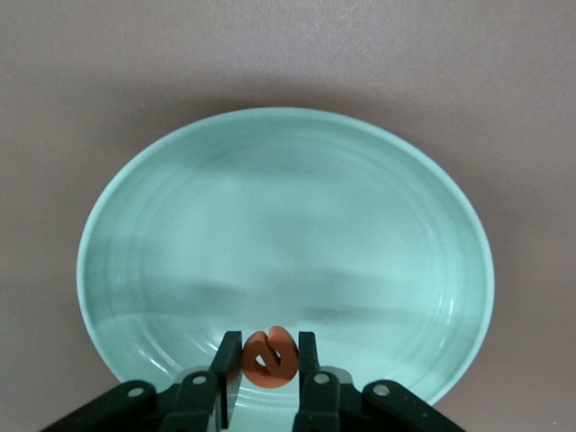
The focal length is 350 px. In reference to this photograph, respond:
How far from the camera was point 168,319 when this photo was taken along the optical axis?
0.630 ft

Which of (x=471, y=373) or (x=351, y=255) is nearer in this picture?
(x=351, y=255)

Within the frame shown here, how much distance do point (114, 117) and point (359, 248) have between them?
0.431ft

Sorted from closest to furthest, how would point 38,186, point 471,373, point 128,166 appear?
1. point 128,166
2. point 38,186
3. point 471,373

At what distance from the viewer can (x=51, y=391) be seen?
22.7 centimetres

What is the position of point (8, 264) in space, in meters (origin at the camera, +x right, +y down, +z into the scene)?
(-0.154, 0.024, 0.189)

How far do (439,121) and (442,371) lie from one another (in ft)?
0.42

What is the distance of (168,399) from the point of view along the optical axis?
0.11 metres

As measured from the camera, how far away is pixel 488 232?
177 mm

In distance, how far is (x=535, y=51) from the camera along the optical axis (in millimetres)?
144

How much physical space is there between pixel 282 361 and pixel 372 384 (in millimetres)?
46

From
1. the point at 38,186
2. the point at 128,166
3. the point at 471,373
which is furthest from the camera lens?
the point at 471,373

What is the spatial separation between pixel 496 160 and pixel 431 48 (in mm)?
61

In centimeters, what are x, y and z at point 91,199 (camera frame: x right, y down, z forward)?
(-10.0, -1.0, 17.3)

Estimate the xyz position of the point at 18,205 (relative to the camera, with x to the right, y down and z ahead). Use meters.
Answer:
(-0.138, -0.007, 0.175)

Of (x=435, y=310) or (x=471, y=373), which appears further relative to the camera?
(x=471, y=373)

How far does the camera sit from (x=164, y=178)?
0.15 metres

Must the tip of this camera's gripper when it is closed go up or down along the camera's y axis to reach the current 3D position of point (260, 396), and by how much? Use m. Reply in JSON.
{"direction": "down", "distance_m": 0.046}

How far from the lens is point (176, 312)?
19.1 cm

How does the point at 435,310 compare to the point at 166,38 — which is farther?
the point at 435,310

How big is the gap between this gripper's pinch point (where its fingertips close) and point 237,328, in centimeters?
3.9

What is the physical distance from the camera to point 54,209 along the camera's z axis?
0.575 feet

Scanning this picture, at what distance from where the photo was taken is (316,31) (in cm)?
14.2

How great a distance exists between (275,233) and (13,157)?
0.427 feet

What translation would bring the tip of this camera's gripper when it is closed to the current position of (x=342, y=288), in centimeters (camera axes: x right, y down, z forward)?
(3.8, -2.6, 2.2)

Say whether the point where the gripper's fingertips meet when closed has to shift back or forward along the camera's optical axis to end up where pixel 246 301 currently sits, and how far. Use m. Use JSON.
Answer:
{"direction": "forward", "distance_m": 0.026}

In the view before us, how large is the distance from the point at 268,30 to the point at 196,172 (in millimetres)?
67
